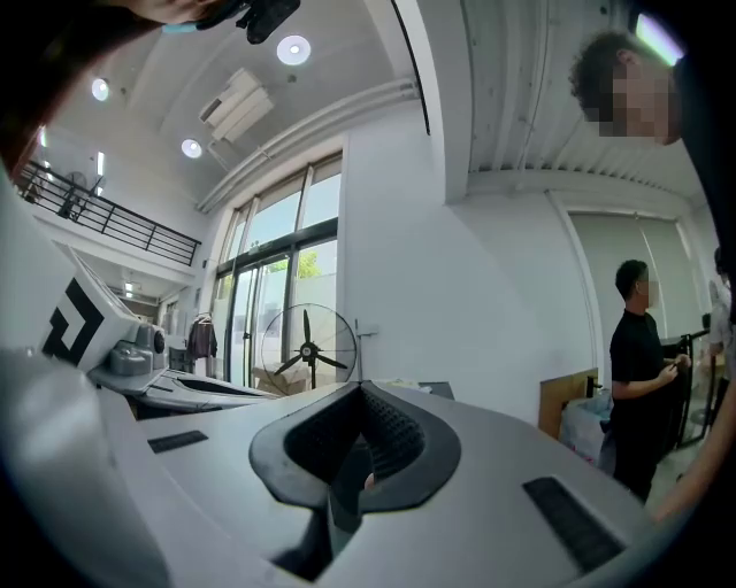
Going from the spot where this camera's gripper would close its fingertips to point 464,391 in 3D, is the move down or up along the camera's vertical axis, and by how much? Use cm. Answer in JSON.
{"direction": "down", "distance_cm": 67.1}

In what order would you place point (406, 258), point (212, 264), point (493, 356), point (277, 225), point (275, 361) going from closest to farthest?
point (493, 356) → point (406, 258) → point (275, 361) → point (277, 225) → point (212, 264)

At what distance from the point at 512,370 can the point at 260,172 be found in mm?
4762

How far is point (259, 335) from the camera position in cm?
223.6

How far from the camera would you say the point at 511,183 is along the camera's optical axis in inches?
47.37

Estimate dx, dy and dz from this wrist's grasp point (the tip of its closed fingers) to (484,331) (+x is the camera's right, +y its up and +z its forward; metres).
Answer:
(0.892, -0.228, 1.043)

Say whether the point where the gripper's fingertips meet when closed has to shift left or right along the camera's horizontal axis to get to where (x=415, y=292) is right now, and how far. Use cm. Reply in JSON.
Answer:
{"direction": "right", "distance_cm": 40.6}

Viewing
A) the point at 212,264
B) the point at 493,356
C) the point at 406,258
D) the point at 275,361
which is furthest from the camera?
the point at 212,264

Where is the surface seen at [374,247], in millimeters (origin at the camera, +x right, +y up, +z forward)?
(72, 436, 1598)

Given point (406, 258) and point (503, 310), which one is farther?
point (406, 258)

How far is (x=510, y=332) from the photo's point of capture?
1.079 m

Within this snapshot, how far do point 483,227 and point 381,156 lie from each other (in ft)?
5.004

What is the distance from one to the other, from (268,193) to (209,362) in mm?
3478

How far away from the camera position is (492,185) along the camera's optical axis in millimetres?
1265

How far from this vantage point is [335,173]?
2483 mm

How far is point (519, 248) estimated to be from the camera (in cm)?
116.5

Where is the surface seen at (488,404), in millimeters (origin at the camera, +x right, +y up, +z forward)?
(907, -829, 1017)

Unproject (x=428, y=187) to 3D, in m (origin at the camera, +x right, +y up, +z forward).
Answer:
(0.623, 1.074, 1.550)

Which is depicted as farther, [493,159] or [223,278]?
[223,278]

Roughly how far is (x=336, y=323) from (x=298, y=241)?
1.439m

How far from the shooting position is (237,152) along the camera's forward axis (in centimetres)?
252.1

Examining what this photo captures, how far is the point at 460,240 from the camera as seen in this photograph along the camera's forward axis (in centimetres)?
134.8

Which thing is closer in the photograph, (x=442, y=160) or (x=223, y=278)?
(x=442, y=160)

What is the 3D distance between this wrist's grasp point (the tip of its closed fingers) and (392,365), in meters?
1.339

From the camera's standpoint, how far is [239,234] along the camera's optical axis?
10.069 ft

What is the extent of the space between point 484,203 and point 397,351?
1.552m

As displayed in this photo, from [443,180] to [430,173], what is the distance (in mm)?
430
